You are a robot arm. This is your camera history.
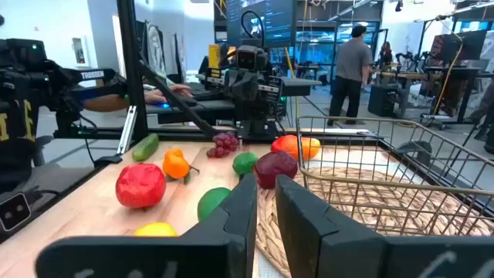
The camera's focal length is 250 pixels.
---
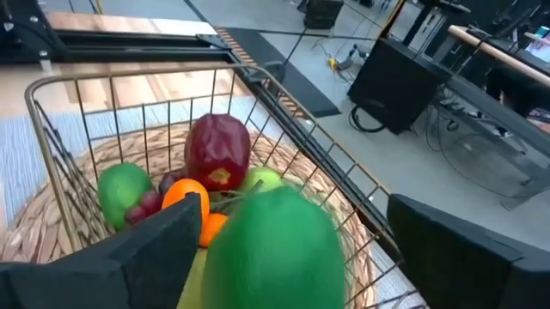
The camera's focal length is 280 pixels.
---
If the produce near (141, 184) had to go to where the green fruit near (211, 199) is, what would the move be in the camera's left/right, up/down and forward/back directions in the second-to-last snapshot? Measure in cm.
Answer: right 11.7, down 1.4, back 4.4
